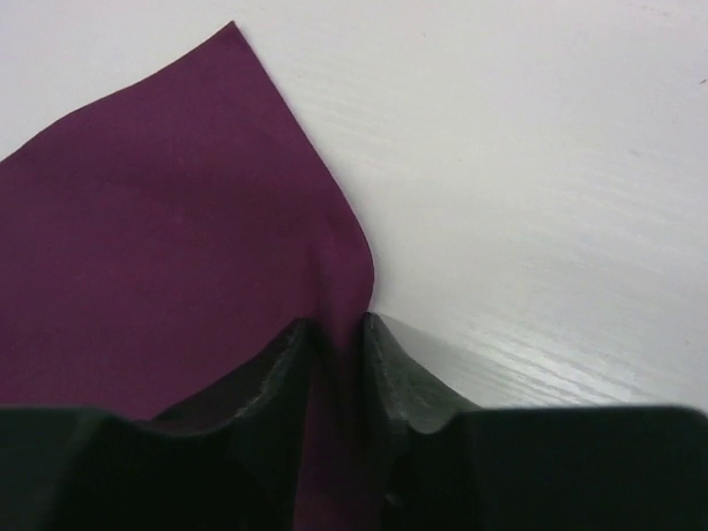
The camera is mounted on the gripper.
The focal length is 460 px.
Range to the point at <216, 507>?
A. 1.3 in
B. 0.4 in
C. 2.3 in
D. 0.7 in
C. 2.3 in
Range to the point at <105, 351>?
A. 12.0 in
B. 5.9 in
B. 5.9 in
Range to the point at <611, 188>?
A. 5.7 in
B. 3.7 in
A. 5.7 in
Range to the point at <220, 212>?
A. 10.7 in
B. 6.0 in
B. 6.0 in
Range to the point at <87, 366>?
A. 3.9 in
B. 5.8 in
B. 5.8 in
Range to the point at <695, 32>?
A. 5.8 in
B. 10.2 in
A. 5.8 in
